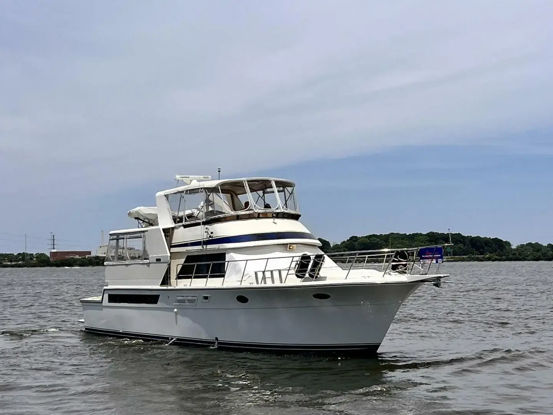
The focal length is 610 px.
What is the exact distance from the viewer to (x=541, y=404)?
11844mm

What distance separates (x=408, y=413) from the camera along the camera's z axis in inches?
443

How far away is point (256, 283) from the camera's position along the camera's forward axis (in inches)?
607

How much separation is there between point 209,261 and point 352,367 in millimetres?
5364

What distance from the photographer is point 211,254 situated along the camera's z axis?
690 inches

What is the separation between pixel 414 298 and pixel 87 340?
2206 centimetres

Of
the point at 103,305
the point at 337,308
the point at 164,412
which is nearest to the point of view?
the point at 164,412

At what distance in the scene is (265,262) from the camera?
53.9 ft

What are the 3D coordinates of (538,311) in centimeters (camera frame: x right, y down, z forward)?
(1158, 457, 2709)

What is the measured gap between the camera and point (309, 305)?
582 inches

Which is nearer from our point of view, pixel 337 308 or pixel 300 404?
pixel 300 404

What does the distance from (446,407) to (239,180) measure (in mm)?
8948

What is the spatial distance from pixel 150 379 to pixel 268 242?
193 inches

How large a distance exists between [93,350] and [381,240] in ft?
78.7

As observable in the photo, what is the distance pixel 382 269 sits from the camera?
15.9 metres

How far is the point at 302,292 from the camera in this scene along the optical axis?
1473cm

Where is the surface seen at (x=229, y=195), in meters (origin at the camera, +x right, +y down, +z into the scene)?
(-1.46, -0.39, 19.08)

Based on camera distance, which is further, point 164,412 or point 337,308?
point 337,308

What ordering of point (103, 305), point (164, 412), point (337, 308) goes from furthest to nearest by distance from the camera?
point (103, 305)
point (337, 308)
point (164, 412)

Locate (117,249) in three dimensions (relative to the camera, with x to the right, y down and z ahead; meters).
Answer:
(-5.24, 1.40, 20.25)

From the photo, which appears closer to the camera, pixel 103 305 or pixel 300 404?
pixel 300 404

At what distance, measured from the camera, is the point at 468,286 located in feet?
151

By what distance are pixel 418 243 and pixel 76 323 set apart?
46.4 ft
